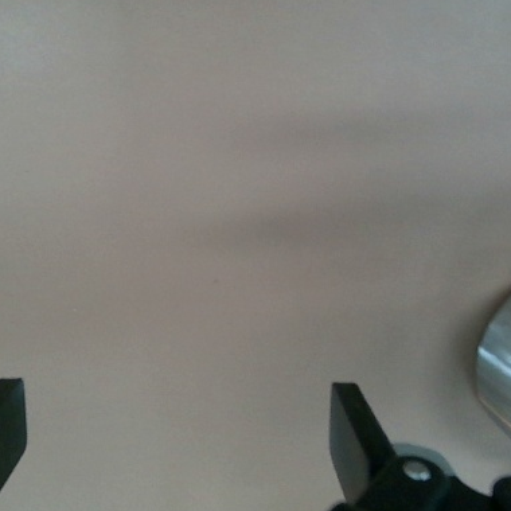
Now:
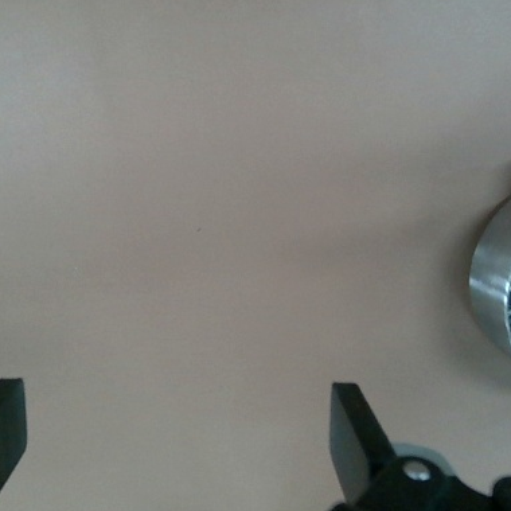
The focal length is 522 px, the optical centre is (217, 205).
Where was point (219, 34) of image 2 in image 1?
[271, 71]
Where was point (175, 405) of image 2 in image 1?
[161, 454]
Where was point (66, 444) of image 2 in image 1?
[36, 487]
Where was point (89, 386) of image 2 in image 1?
[70, 430]
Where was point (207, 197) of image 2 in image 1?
[230, 244]
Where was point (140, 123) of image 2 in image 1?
[169, 156]
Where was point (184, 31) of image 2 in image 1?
[234, 63]
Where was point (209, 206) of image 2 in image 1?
[230, 254]
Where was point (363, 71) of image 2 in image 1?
[413, 133]
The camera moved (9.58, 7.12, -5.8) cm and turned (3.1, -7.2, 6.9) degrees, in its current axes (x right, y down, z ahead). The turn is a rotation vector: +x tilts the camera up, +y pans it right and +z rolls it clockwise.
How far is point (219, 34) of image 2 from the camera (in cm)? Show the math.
In image 1: (271, 71)
Lens distortion: small
Corrected for the turn = (271, 71) rotated by (-3.1, 7.2, -6.9) degrees = (322, 89)
Parallax in x = 322 − 219 = 103 px
Pixels from centre = 322 − 217 = 105 px
Depth = (focal length × move right − pixels from centre × move ahead) ÷ parallax = (522 × 9.58 − 105 × (-5.8)) ÷ 103 = (5000.76 − (-609)) ÷ 103 = 5609.76 ÷ 103 = 54.5 cm
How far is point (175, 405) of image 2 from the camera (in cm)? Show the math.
In image 1: (161, 454)
Lens distortion: small
Corrected for the turn = (161, 454) rotated by (-3.1, 7.2, -6.9) degrees = (259, 490)
Parallax in y = 490 − 405 = 85 px
Pixels from centre = 490 − 205 = 285 px
Depth = (focal length × move down − pixels from centre × move ahead) ÷ parallax = (522 × 7.12 − 285 × (-5.8)) ÷ 85 = (3716.64 − (-1653)) ÷ 85 = 5369.64 ÷ 85 = 63.2 cm
